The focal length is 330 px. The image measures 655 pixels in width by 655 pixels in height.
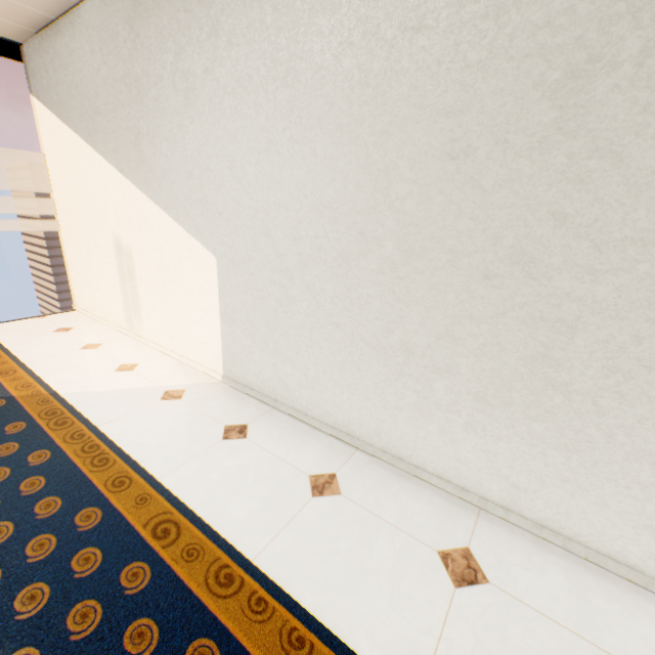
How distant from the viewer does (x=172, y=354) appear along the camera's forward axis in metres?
3.29

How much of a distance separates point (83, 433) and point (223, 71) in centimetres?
249

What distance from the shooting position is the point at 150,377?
9.49 ft

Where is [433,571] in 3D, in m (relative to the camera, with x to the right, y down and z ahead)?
(0.46, 1.06, 1.42)

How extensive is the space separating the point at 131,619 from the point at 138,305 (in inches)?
115

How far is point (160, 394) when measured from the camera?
264cm

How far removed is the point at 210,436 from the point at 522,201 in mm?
2181

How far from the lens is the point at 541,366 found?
1439 millimetres

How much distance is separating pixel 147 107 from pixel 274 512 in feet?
10.00

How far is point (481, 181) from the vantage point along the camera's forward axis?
140 centimetres

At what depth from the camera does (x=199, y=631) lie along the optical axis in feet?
3.84

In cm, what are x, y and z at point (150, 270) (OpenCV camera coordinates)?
(-170, -55, 316)

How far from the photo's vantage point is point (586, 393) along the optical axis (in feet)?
4.49

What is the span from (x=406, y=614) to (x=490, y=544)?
557mm

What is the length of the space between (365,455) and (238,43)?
2624 mm

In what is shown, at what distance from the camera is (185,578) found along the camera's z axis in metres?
1.34

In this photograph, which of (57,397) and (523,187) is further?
(57,397)

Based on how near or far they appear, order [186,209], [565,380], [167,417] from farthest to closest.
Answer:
[186,209] → [167,417] → [565,380]

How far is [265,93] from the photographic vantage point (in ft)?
6.31

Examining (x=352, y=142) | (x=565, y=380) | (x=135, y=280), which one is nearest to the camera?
(x=565, y=380)

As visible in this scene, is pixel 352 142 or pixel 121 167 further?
pixel 121 167

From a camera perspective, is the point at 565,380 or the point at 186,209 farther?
the point at 186,209

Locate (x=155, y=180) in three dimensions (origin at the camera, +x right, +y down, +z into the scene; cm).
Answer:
(-145, -124, 276)
